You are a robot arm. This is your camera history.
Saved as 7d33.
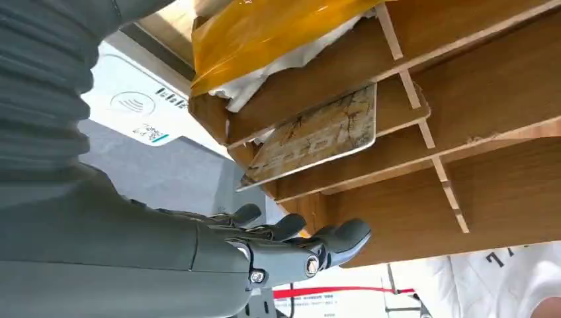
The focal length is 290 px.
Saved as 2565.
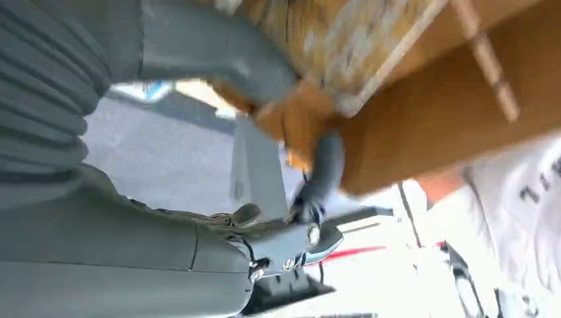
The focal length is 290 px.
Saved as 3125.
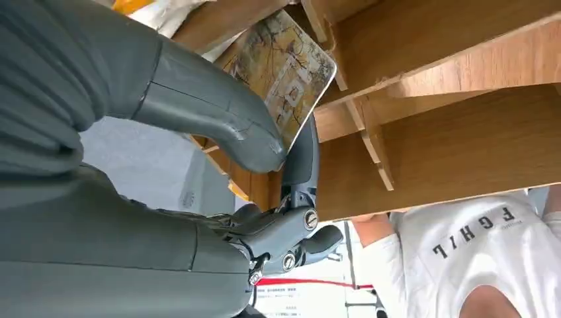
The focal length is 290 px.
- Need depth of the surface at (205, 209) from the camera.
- It's about 1313 millimeters away.
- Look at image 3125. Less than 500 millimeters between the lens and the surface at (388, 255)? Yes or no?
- No.
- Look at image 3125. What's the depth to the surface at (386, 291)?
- It's about 707 millimeters away.
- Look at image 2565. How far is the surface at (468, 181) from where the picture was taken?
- About 676 millimeters from the camera.
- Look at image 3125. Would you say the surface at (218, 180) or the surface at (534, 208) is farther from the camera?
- The surface at (218, 180), I'd say.
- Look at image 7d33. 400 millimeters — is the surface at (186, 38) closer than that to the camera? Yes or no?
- Yes.
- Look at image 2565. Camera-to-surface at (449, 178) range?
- Around 670 millimeters.
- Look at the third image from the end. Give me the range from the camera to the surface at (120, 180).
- The camera is 2154 millimeters from the surface at (120, 180).
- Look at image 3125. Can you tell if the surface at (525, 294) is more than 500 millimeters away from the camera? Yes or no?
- Yes.
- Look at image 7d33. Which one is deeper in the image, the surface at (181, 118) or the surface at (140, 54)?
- The surface at (181, 118), I'd say.
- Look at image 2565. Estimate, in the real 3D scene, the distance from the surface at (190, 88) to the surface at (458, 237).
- Best guess: 678 millimeters.
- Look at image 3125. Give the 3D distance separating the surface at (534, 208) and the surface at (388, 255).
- Looks like 386 millimeters.
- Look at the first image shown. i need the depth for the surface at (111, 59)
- Its depth is about 171 millimeters.
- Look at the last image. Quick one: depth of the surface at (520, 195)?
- Maybe 712 millimeters.
